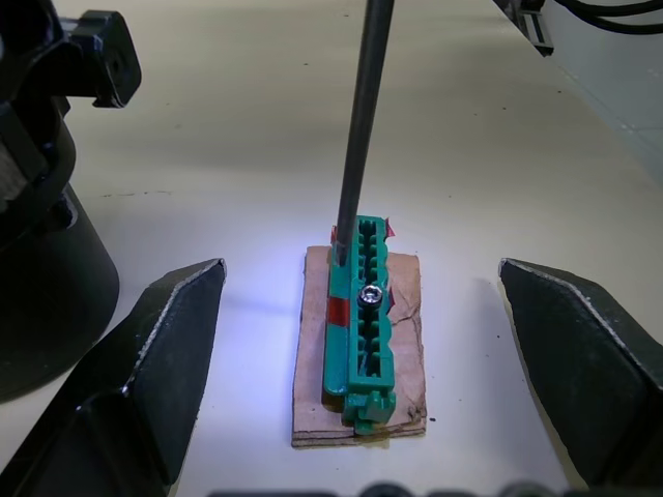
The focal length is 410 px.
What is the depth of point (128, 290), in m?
0.104
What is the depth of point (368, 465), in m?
0.079
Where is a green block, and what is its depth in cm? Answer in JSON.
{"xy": [357, 352], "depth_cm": 8.3}
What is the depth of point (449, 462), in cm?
8.0
